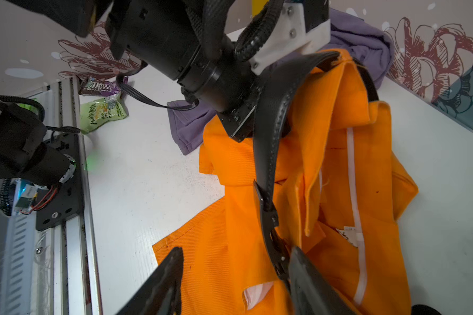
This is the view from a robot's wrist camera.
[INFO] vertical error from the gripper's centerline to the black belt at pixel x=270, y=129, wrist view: 5 centimetres up
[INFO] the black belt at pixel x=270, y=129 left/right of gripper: Right
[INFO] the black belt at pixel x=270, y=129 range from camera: 13 centimetres
